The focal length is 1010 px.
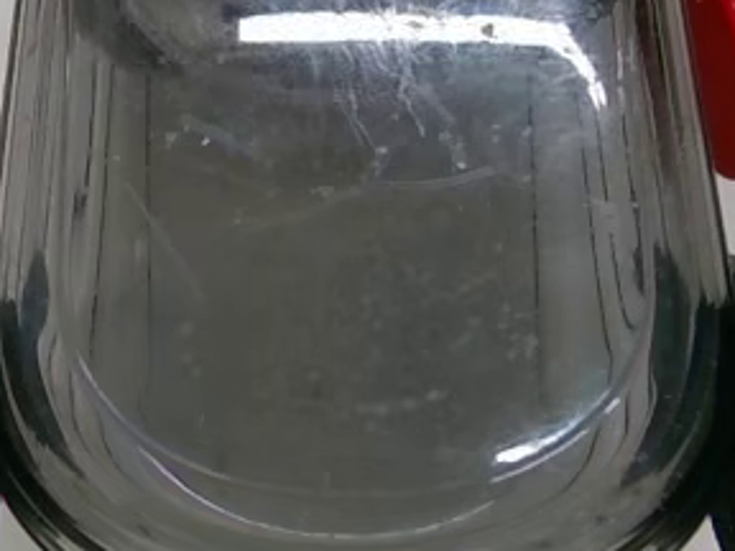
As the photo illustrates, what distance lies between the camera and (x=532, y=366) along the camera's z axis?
79 millimetres

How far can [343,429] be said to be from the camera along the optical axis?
0.256 ft

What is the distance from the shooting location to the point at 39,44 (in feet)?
0.282

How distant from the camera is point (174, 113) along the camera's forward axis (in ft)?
0.272

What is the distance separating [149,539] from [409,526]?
19mm

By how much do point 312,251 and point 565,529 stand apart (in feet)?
0.093

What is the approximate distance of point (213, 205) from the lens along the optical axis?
0.266ft

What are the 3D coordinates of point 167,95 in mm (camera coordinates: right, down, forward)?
(-17, -15, 83)

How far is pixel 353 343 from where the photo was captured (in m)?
0.079

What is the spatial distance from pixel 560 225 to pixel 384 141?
0.051ft

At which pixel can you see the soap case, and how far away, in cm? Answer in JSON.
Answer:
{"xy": [356, 202], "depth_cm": 8.2}

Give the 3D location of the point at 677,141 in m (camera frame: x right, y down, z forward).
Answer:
(0.026, -0.012, 0.088)

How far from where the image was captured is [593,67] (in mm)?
86

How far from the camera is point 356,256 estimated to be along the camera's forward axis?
0.081 m

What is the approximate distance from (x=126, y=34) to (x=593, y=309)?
0.045 meters
